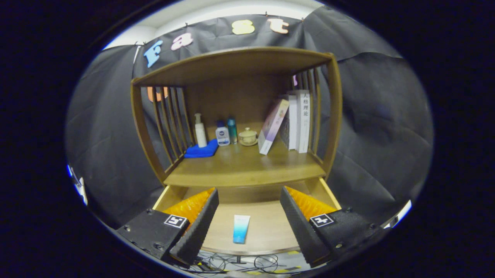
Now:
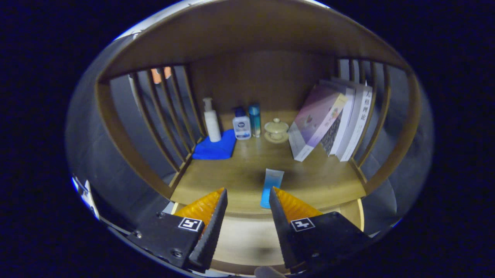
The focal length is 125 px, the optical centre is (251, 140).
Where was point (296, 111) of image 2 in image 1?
[262, 122]
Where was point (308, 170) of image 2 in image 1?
[273, 160]
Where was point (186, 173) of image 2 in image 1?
[178, 166]
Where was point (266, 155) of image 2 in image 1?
[240, 153]
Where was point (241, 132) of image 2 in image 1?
[221, 139]
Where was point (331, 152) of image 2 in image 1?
[291, 146]
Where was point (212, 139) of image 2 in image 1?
[199, 145]
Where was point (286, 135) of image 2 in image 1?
[256, 140]
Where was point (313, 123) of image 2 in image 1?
[269, 125]
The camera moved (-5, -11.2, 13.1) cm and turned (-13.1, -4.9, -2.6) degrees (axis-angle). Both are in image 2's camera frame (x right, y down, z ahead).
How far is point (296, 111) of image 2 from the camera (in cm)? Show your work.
Match in image 1: (262, 122)
Lens distortion: too large to triangulate
Depth ≈ 42.4 cm
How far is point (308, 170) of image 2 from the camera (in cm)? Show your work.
Match in image 1: (273, 160)
Lens distortion: too large to triangulate
Depth ≈ 30.7 cm
